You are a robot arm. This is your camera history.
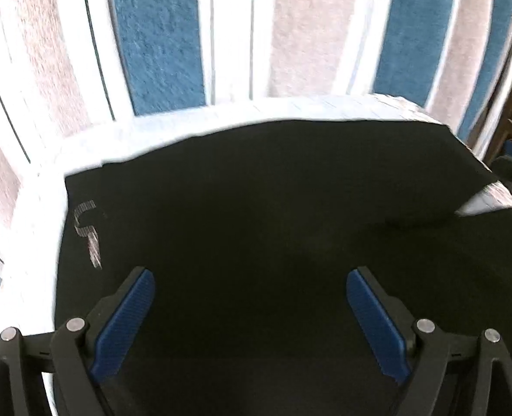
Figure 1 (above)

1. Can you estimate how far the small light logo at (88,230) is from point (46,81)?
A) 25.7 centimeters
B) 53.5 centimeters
A
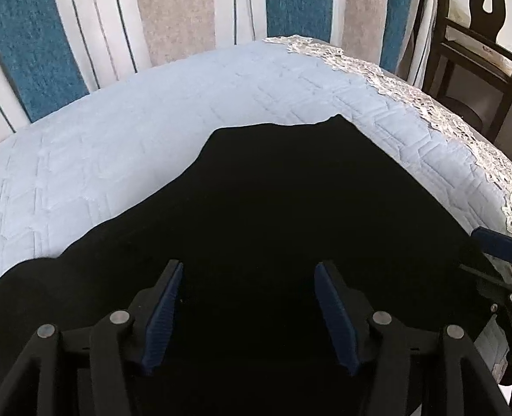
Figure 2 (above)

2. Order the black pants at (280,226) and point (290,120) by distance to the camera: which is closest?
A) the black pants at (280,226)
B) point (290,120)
A
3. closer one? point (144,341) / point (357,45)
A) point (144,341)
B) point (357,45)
A
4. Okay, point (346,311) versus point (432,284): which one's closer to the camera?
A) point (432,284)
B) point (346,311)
B
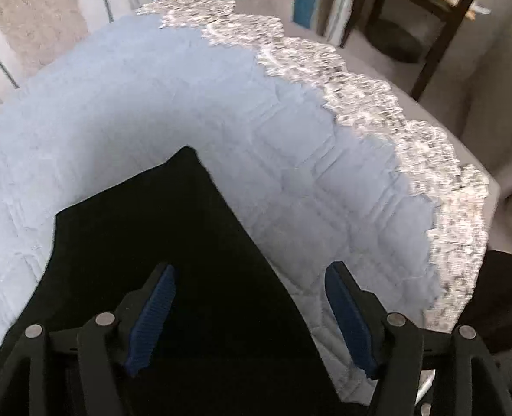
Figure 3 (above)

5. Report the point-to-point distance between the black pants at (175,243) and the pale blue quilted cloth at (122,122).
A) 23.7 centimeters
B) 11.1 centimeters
B
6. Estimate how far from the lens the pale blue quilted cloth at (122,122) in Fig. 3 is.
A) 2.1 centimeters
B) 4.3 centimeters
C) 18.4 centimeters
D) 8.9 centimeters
C
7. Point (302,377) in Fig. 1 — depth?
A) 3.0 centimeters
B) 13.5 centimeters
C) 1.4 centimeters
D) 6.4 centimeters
B
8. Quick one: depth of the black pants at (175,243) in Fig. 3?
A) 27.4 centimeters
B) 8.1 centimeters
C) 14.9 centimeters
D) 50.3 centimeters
C
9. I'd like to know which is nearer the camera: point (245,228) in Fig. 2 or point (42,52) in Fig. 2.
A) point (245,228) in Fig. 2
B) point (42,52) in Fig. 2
A
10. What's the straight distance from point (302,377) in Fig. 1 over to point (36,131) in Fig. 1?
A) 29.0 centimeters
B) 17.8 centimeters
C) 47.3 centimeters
C
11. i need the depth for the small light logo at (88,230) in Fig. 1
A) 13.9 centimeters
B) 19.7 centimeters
B
